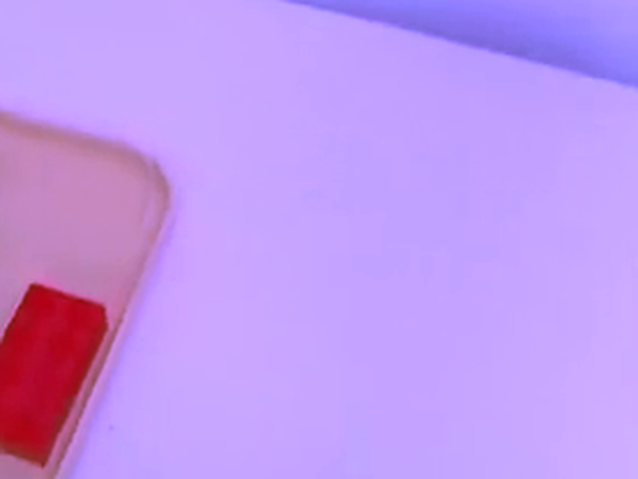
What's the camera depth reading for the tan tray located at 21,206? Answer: approximately 39.4 centimetres
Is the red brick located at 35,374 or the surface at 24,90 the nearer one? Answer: the red brick located at 35,374
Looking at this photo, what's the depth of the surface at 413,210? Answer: approximately 42.1 centimetres
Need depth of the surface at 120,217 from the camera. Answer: approximately 39.7 centimetres
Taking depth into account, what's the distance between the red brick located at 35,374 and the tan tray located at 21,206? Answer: approximately 9.4 centimetres
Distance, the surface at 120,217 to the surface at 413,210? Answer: approximately 13.4 centimetres
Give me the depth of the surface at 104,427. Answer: approximately 34.5 centimetres
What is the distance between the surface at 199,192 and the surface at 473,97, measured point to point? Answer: approximately 15.2 centimetres
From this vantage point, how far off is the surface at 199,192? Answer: approximately 41.3 centimetres
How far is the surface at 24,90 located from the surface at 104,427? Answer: approximately 18.2 centimetres
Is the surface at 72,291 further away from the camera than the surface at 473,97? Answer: nope
